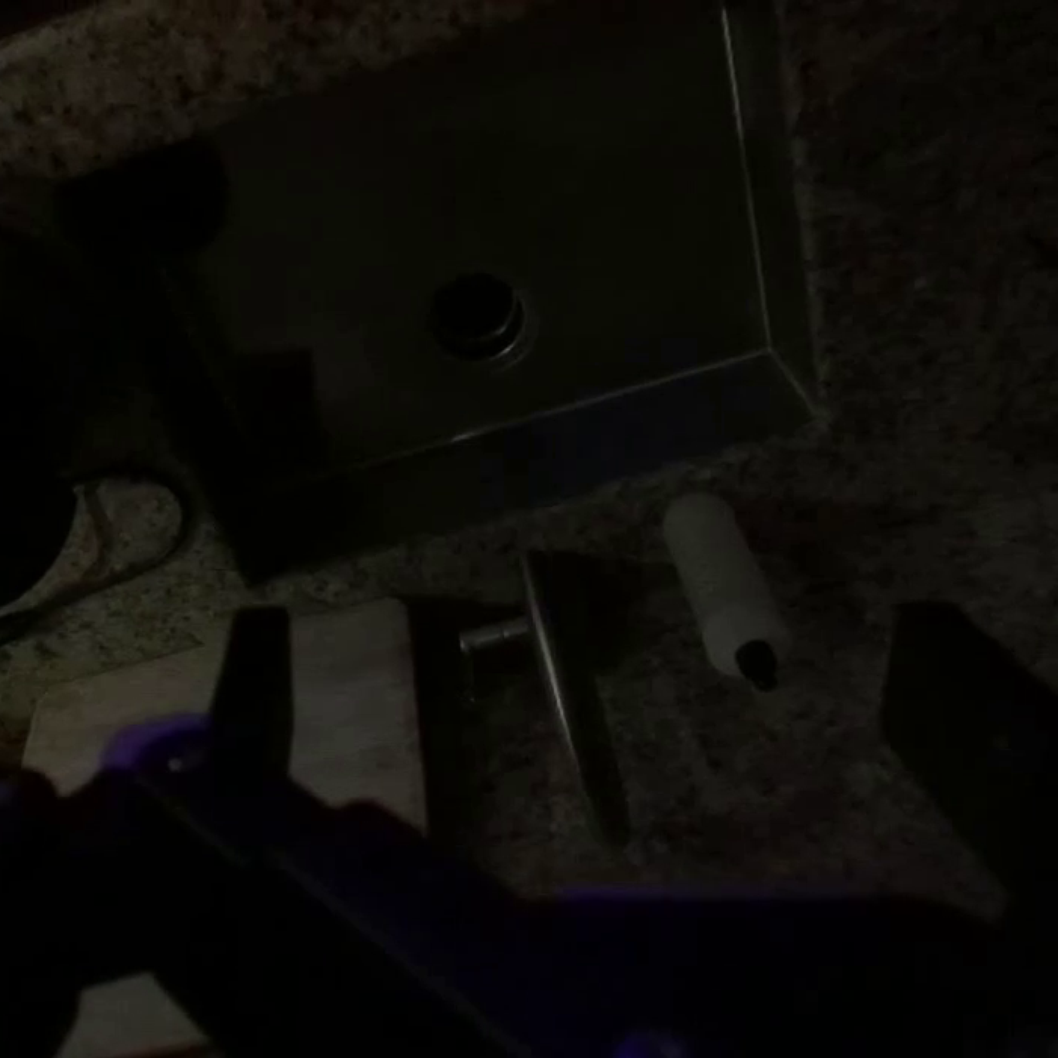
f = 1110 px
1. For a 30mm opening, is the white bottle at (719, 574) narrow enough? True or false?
False.
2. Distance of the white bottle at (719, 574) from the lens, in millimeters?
909mm.
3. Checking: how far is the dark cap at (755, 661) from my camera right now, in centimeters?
84.7cm.
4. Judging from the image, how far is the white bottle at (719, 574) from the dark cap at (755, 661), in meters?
0.091m.
